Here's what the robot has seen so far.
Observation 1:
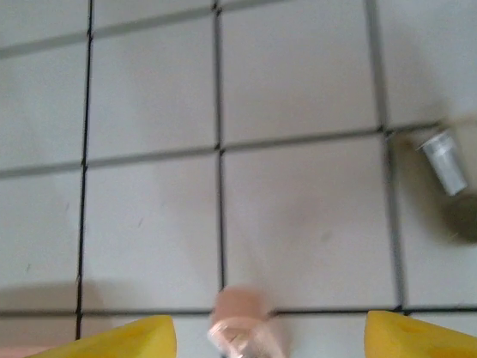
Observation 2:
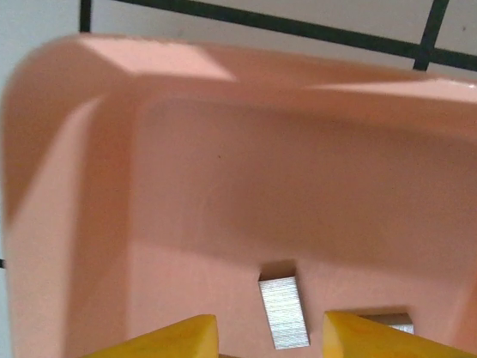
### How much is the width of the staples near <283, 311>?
12 millimetres.

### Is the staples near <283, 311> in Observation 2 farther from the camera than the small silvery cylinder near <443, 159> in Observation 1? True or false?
False.

